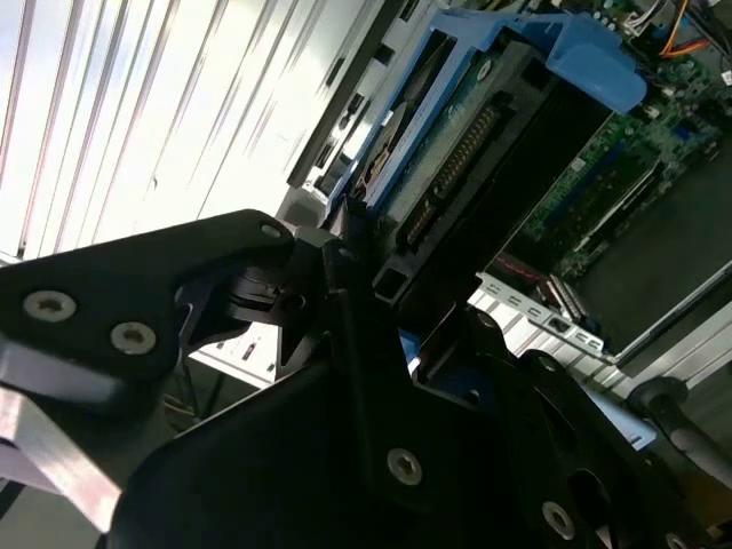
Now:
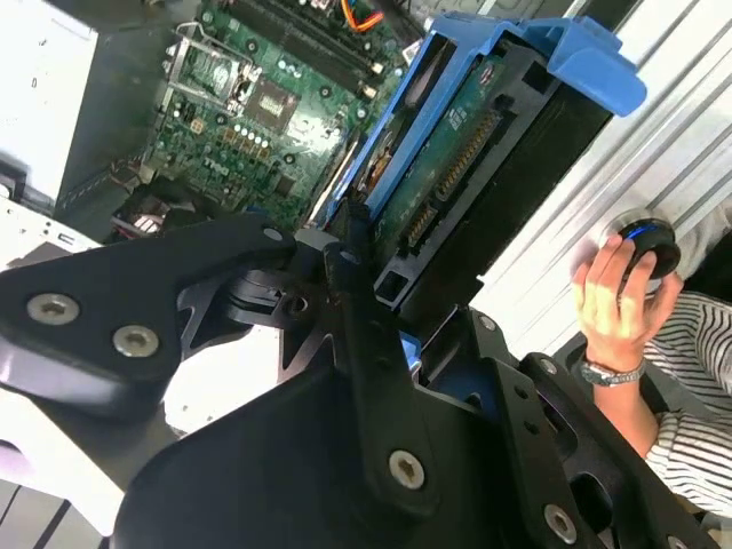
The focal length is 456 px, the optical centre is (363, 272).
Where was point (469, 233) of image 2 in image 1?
moved
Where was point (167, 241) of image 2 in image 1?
on the gripper
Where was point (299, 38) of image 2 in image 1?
hidden
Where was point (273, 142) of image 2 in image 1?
hidden
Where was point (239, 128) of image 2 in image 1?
hidden
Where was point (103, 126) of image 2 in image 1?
hidden
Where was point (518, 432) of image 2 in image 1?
on the gripper
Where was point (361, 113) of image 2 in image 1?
[631, 132]
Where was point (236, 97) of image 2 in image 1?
hidden
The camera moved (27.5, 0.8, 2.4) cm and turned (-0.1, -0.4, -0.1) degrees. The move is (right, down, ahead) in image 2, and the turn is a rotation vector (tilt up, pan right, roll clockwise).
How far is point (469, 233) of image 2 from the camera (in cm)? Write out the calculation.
Match in image 1: it moved, so can't triangulate
Depth by eye: about 12.3 cm
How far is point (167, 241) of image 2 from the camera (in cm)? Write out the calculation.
Match in image 1: it moves with the camera, so can't triangulate
Depth by eye: about 8.9 cm
